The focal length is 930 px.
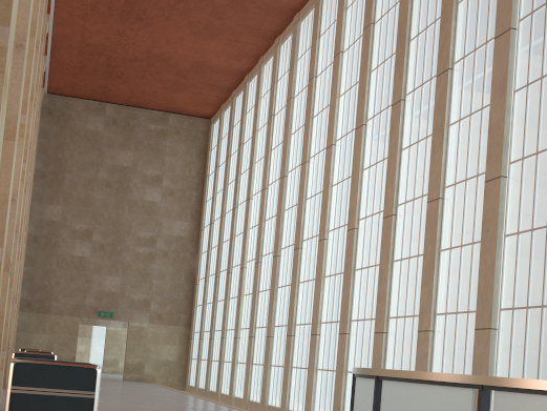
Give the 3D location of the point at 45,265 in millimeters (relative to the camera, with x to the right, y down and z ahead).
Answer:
(-14008, 3720, 57676)

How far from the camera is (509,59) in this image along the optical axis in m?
21.7

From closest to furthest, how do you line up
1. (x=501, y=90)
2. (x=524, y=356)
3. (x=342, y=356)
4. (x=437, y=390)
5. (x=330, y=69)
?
(x=437, y=390) → (x=524, y=356) → (x=501, y=90) → (x=342, y=356) → (x=330, y=69)

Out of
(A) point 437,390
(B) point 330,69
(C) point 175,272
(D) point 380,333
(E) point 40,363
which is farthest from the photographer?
(C) point 175,272

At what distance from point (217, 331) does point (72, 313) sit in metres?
11.2

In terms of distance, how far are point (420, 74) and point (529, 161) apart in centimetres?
763

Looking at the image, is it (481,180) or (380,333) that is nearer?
(481,180)

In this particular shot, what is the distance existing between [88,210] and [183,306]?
8408 millimetres

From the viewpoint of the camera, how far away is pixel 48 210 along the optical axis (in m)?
58.2

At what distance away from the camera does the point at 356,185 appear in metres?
31.2

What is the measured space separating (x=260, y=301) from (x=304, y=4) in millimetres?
13278

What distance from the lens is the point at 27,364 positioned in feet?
35.9

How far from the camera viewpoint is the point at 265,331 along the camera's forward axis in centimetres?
4121

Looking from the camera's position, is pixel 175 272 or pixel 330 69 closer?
pixel 330 69

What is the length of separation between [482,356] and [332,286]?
12.2 metres

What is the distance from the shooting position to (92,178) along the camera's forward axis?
5919cm

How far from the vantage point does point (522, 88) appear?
69.3ft

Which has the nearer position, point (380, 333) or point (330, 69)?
point (380, 333)

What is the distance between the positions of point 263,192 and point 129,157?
710 inches

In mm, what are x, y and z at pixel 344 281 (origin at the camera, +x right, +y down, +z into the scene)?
(2395, 2536, 30992)

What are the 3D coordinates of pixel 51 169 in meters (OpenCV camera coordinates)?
(-13.71, -2.15, 58.63)

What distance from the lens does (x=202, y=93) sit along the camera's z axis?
55.9 m

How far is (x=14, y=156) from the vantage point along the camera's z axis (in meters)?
18.4
